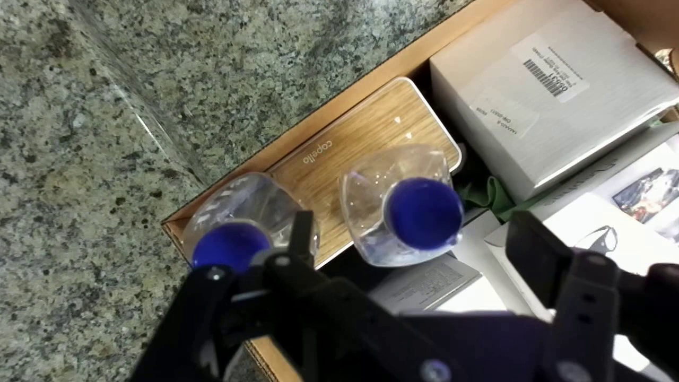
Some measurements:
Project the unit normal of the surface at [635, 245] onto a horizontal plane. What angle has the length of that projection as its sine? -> 6 deg
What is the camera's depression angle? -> 87 deg
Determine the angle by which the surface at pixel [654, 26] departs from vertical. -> 4 deg
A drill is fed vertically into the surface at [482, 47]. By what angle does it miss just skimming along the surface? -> 67 deg
